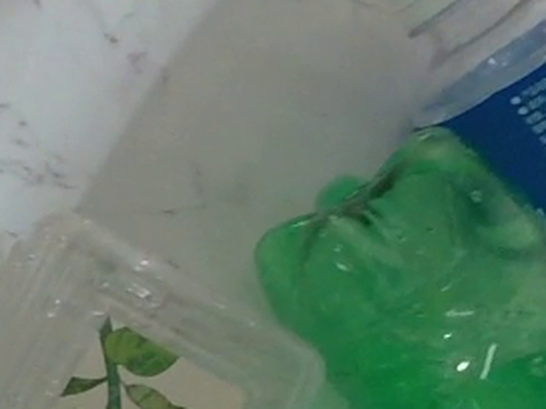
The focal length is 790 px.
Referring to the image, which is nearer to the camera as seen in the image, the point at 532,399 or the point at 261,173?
the point at 532,399

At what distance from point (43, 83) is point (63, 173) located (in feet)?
0.076

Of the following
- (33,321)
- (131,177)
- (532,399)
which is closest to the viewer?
(33,321)

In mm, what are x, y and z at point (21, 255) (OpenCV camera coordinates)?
(-58, 12, 175)

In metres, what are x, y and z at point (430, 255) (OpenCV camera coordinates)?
(0.031, 0.010, 0.165)

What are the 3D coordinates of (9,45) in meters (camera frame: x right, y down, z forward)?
(-0.064, -0.039, 0.184)

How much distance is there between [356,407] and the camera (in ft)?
0.588

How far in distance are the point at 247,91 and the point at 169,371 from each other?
4.38 inches

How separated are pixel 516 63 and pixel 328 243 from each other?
67 millimetres

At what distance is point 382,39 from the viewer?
24.1 cm

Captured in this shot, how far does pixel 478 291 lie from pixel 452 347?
0.041ft

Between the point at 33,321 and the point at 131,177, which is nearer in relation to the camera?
the point at 33,321

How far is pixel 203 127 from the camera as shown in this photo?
0.205m

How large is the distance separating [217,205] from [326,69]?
55 mm

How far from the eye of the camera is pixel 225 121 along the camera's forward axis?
0.209 meters

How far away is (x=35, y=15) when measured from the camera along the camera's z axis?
189mm

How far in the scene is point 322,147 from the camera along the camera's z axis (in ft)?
0.728

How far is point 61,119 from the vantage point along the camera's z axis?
187 mm

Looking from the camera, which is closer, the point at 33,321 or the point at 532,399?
the point at 33,321

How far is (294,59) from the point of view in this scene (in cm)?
22.4

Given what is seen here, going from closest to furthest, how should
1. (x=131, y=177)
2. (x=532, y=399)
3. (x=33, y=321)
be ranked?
(x=33, y=321)
(x=532, y=399)
(x=131, y=177)

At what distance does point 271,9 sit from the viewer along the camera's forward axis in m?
0.224

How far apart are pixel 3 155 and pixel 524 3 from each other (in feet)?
0.439
